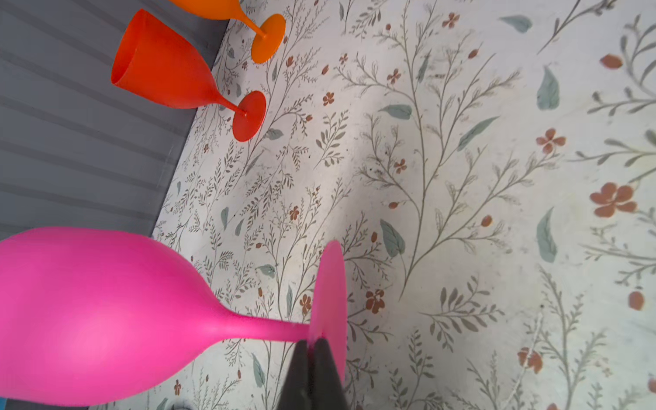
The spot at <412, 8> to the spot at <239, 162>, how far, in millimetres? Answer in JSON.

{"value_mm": 275}

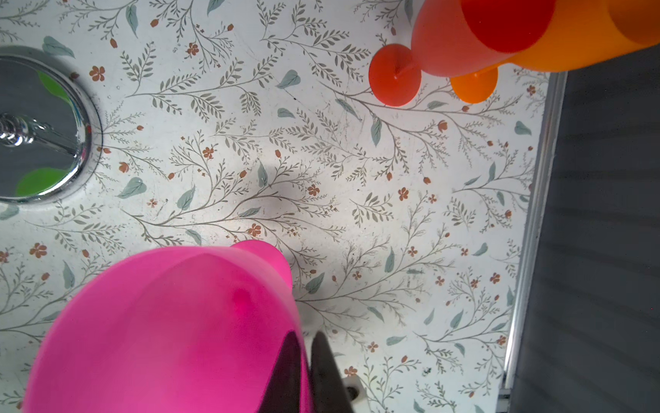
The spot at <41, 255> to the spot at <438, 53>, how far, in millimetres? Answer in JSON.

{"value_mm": 460}

